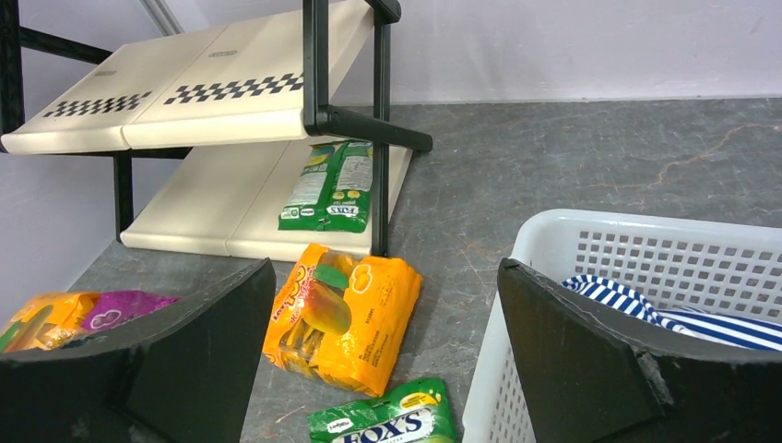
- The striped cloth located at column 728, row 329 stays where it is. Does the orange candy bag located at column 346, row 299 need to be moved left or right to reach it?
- Right
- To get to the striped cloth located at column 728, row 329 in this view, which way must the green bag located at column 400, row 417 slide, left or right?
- Right
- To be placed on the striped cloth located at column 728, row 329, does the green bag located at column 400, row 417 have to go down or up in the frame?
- Up
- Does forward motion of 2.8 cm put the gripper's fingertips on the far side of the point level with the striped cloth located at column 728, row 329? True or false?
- False
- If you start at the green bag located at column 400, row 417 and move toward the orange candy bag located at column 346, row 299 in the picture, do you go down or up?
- Up
